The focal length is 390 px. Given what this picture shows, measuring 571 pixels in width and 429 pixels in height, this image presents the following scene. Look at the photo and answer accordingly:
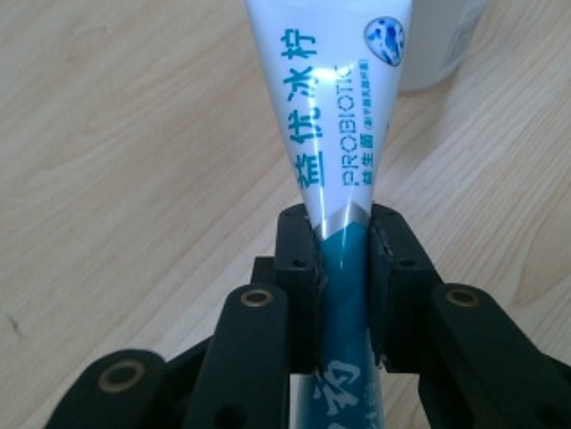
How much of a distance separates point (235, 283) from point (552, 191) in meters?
0.158

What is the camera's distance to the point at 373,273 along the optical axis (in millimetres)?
90

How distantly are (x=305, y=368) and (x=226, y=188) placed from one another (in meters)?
0.141

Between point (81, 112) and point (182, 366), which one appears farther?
point (81, 112)

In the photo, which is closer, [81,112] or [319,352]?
[319,352]

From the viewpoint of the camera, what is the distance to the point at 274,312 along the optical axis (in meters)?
0.068

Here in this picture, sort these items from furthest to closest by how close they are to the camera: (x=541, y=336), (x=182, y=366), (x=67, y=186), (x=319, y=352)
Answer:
(x=67, y=186) → (x=541, y=336) → (x=319, y=352) → (x=182, y=366)

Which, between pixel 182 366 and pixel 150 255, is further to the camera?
pixel 150 255

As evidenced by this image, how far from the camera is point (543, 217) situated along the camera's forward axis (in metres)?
0.178

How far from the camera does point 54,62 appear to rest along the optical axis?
10.06 inches

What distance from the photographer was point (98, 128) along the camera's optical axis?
236 mm

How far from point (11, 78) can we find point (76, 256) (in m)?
0.136

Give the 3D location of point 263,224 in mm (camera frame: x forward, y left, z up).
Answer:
(201, 11, -5)

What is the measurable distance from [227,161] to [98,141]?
3.25 inches

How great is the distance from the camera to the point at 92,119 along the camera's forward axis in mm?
238

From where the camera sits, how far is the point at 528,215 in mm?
179

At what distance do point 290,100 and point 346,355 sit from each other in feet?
0.195

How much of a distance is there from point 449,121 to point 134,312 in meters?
0.188

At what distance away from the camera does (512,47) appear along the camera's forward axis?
20.3 centimetres

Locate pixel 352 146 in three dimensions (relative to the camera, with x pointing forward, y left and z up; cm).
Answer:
(8.9, -1.5, 1.5)

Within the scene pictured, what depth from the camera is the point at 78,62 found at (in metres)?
0.252

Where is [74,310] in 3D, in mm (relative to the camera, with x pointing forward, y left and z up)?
(206, 110, -50)

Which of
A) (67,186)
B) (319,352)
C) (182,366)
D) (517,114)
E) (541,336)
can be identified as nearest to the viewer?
(182,366)
